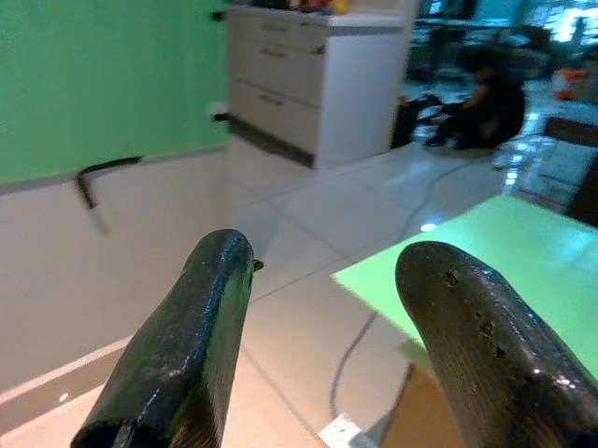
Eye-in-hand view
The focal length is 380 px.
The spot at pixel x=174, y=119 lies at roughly 767 millimeters from the camera.
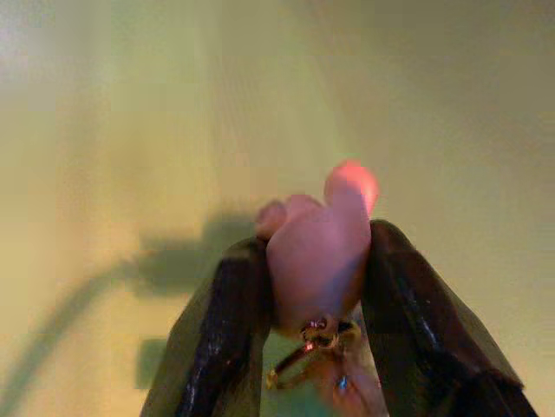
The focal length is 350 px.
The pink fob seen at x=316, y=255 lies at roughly 80 millimeters from the camera.
